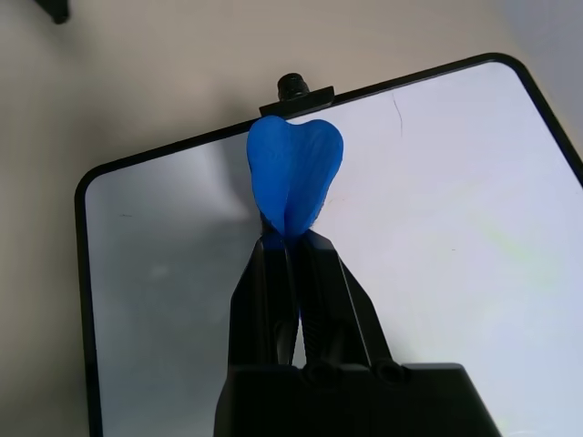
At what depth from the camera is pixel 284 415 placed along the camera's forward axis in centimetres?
5.9

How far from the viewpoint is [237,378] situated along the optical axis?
0.064 meters

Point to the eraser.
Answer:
(294, 174)

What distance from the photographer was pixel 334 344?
0.282ft

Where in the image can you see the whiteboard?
(438,228)

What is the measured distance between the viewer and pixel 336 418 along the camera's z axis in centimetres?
5.8

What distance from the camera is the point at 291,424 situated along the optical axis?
0.191 feet
